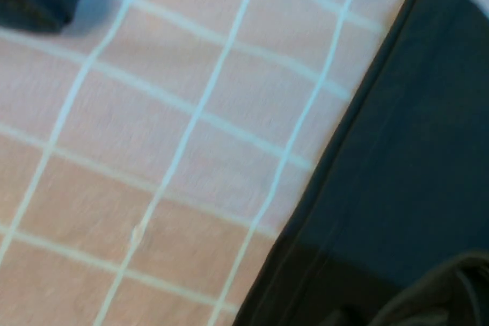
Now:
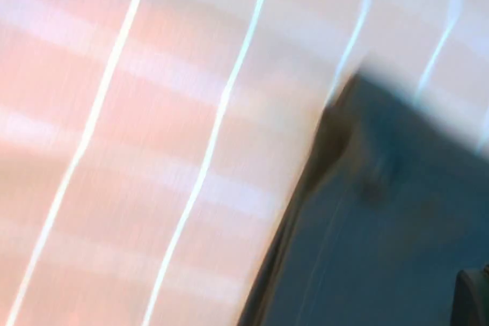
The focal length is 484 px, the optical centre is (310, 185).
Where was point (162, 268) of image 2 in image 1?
[284, 155]
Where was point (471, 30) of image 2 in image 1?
out of view
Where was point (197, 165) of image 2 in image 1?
[318, 70]
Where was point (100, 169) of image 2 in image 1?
[242, 63]
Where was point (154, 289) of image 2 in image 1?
[277, 171]
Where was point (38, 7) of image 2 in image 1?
out of view
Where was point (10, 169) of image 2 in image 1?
[178, 52]
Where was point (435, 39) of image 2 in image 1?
out of view
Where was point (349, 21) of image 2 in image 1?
out of view
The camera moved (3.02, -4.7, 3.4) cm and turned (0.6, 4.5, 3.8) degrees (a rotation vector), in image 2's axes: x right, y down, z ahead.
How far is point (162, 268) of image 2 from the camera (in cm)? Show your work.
In image 1: (284, 155)
Lens distortion: small
Without the rotation = (284, 155) rotated by (-0.6, -4.5, -3.8) degrees = (244, 163)
Disparity in y = 163 - 268 = -105 px
Pixels from centre = 163 - 185 = -22 px
Depth = (focal length × move down - pixels from centre × move ahead) / disparity = (484 × (-4.7) - (-22) × 3.4) / (-105) = (-2274.8 - (-74.8)) / (-105) = -2200 / (-105) = 21.0 cm
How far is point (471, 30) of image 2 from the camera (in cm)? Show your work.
In image 1: out of view, so can't triangulate
Depth by eye ≈ 26.9 cm
